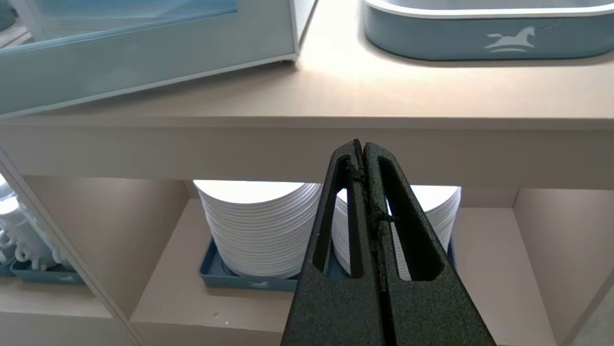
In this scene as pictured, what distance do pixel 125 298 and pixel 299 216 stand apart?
38.4cm

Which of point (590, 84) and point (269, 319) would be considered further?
point (269, 319)

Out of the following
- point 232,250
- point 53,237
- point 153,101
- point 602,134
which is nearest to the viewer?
point 602,134

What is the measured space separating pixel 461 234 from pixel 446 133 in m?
0.56

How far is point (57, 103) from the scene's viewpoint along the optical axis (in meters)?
0.46

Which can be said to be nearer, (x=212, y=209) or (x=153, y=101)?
(x=153, y=101)

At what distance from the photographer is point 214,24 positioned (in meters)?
0.47

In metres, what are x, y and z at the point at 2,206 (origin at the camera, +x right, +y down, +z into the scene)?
(-0.605, 0.067, 0.844)

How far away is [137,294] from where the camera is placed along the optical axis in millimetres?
848

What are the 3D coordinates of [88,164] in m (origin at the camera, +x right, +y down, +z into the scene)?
(-0.270, -0.011, 0.520)

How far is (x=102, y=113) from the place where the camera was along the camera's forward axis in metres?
0.46

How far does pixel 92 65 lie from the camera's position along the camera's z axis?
449mm

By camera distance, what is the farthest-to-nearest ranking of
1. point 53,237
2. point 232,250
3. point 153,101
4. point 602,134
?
point 232,250 → point 53,237 → point 153,101 → point 602,134

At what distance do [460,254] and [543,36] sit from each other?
528mm

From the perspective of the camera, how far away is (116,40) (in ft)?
1.45

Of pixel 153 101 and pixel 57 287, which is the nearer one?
pixel 153 101

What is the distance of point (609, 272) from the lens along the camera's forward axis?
1.841 ft

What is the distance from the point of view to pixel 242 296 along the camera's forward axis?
84.0 cm

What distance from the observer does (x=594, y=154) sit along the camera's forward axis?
1.361ft

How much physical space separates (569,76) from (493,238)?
1.706 feet

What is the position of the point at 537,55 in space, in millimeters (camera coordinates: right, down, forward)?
(273, -139, 469)

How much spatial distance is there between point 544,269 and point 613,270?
0.22m

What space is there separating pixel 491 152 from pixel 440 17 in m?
0.17
